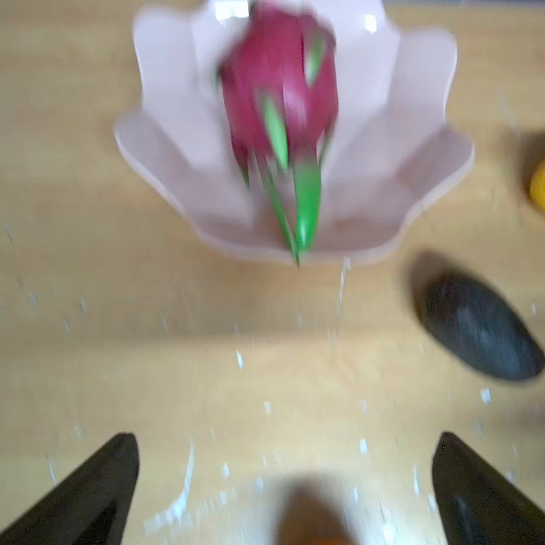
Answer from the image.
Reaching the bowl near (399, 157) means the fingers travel 9.3 cm right, 5.8 cm up and 17.8 cm forward.
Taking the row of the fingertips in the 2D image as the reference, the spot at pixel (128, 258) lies above it.
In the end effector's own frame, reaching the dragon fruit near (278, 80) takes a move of 0.2 cm right, 10.2 cm up and 14.5 cm forward.
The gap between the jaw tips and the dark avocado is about 16.4 cm.
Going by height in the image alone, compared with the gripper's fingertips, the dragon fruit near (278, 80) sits higher.
